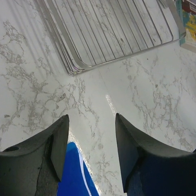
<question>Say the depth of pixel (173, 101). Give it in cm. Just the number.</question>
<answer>48.9</answer>
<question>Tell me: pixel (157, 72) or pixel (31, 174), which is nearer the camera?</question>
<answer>pixel (31, 174)</answer>
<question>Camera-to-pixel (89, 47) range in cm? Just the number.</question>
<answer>38.8</answer>
